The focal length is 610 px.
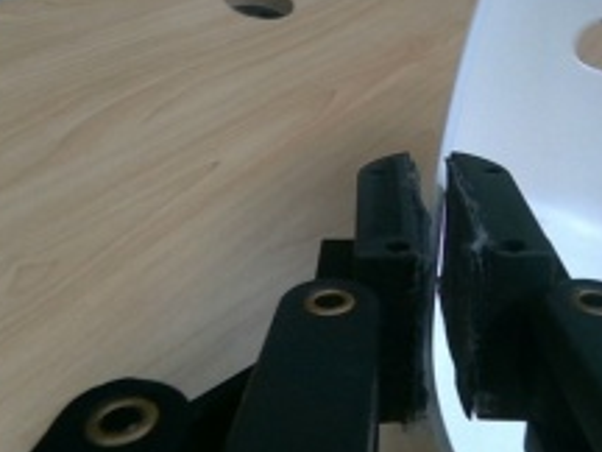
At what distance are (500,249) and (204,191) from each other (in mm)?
236

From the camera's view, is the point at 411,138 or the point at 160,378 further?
the point at 411,138

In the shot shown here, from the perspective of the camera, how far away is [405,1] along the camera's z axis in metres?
0.469

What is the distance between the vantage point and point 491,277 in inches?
2.99

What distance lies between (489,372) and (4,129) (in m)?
0.293

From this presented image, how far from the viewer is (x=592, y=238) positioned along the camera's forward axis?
0.857 feet

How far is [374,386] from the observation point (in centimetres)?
6.1

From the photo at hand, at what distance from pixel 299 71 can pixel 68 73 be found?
13.3cm

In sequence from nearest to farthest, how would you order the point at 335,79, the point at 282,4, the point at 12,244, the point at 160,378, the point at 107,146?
1. the point at 160,378
2. the point at 12,244
3. the point at 107,146
4. the point at 335,79
5. the point at 282,4

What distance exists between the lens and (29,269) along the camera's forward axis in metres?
0.259

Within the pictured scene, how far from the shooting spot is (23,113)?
320 mm

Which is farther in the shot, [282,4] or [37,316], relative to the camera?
[282,4]

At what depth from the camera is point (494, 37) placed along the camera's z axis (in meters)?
0.214

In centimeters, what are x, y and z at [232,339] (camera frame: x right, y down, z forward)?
(-2.6, 4.5, 24.9)

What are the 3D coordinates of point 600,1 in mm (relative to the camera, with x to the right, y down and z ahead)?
(114, -85, 214)

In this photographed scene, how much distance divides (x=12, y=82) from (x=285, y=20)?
17.8cm

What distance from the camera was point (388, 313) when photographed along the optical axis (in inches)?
3.18

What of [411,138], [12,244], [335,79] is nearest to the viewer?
[12,244]

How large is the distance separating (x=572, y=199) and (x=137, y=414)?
0.241 meters

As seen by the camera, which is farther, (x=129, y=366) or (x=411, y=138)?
(x=411, y=138)

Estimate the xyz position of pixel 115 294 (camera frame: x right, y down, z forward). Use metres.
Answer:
(-0.074, 0.027, 0.256)

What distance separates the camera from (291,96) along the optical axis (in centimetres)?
36.3

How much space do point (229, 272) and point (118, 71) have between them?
155 millimetres
